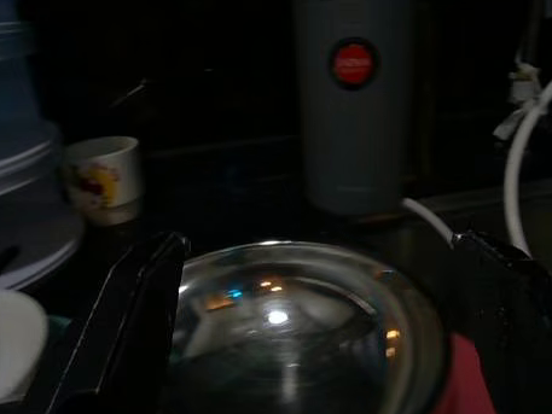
depth to the bowl seen at (309,359) - 25cm.
the small cup measured width - 7cm.
the small cup seen at (103,171)–the bowl seen at (309,359) distance - 33cm.
the small cup depth - 50cm.
